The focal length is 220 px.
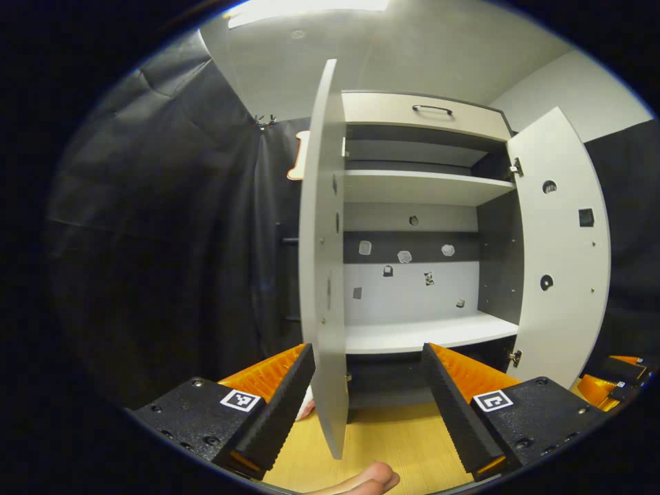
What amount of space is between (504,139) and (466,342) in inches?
24.39

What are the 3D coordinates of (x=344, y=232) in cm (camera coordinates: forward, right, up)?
(72.4, 4.6, 5.8)

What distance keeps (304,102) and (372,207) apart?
0.78m

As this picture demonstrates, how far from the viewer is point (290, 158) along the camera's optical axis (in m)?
0.89

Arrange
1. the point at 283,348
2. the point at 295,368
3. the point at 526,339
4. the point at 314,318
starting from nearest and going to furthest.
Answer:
the point at 295,368, the point at 314,318, the point at 526,339, the point at 283,348

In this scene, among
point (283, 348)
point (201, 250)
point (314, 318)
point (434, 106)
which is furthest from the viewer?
point (283, 348)

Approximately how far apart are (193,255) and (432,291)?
0.79 metres

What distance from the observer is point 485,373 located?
0.252 ft

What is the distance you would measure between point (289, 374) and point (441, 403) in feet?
0.28

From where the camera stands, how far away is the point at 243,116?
71.4 centimetres

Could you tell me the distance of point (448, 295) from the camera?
675 mm

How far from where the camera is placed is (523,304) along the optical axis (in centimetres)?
37.2

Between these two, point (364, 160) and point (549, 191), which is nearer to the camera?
point (549, 191)

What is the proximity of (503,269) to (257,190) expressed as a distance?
0.98 meters

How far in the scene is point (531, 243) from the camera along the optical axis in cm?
35.4

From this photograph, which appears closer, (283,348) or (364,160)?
(364,160)

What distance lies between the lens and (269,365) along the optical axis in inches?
4.41

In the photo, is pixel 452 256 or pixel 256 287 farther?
pixel 256 287

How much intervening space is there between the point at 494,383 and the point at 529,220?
1.668 feet

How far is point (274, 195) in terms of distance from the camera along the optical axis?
0.89 m

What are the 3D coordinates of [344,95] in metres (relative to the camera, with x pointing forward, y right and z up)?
(0.462, 0.016, 0.468)

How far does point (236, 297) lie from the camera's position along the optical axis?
2.551 ft

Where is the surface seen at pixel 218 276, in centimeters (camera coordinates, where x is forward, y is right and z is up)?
(69.6, -39.2, -10.8)
